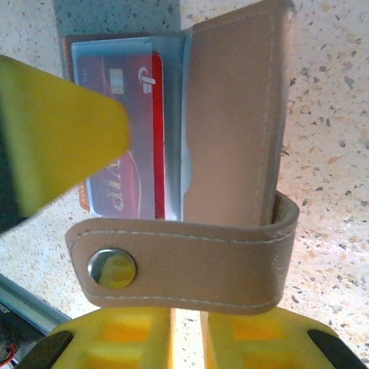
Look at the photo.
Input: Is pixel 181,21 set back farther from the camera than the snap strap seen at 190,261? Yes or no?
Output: yes
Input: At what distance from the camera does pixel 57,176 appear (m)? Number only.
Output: 0.071
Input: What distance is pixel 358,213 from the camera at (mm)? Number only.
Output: 111
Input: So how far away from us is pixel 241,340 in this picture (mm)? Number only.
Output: 59
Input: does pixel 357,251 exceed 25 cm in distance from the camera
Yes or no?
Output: no
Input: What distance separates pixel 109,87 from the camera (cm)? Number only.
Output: 13.7
